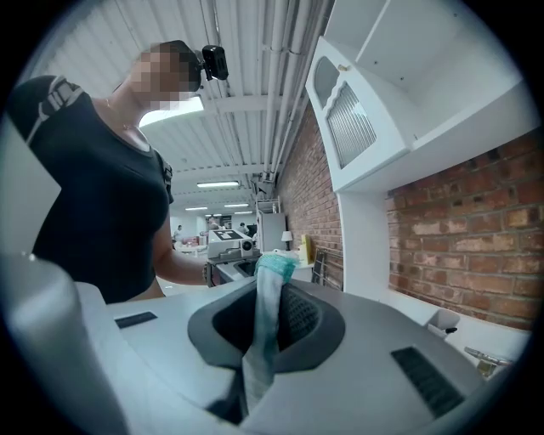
The spot at pixel (194,214) appears at a camera distance of 365 centimetres.
In camera coordinates, the spot at pixel (235,168) has a depth of 308 centimetres.
distance from the spot at pixel (235,168) to the spot at pixel (261,177) is roughly 80 centimetres
Relative to the camera, the spot at pixel (246,131) sits at a depth of 206 centimetres.
In this image, the spot at pixel (261,177) is behind the spot at pixel (321,197) by roughly 237 centimetres.
The Euclidean distance from the spot at pixel (186,172) to the spot at pixel (321,197) measures 330 centimetres.
